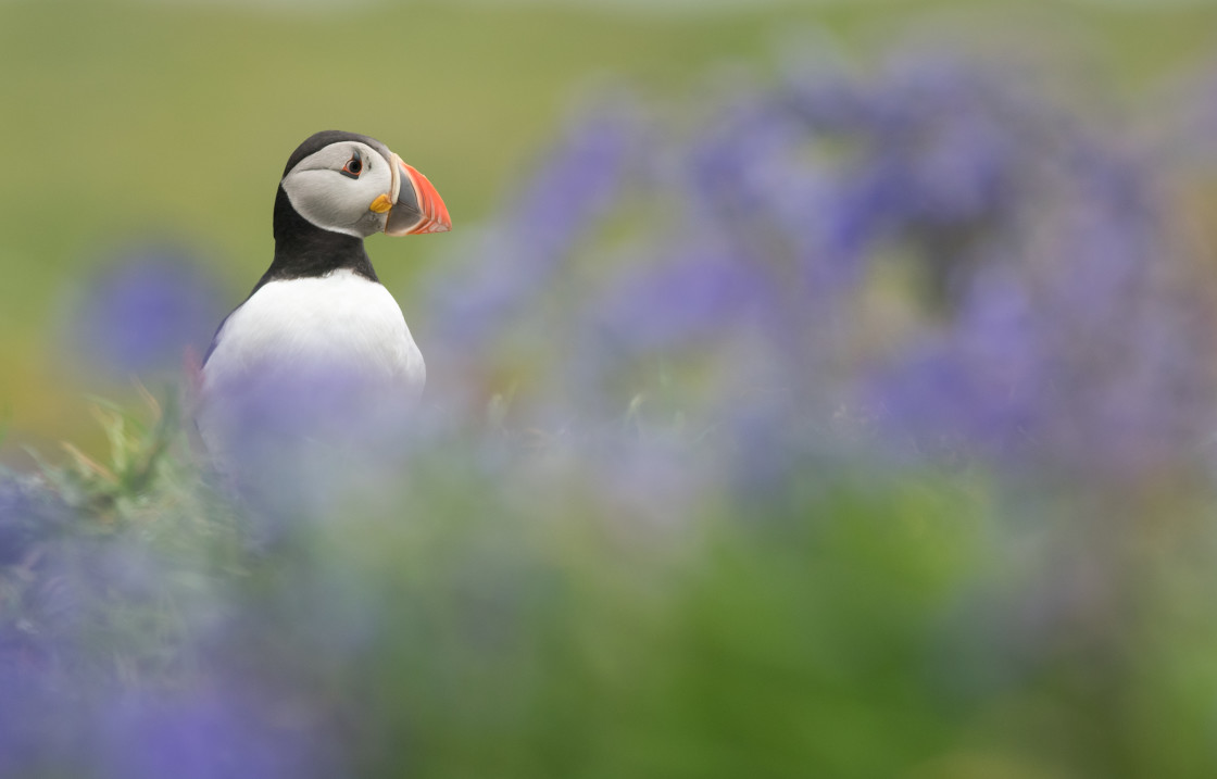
depth to the puffin at (323, 303) (centimeters): 102.3
camera-to-surface at (393, 528) distance (centimeters): 73.0
line length the puffin at (323, 303) to the surface at (393, 528) (centimeters): 31.2
est. distance the surface at (361, 564) to the surface at (1026, 626) (centimeters): 21.3
the surface at (1026, 626) distance to camera (centimeters): 68.2
the surface at (361, 564) camera distance (centimeters): 71.6
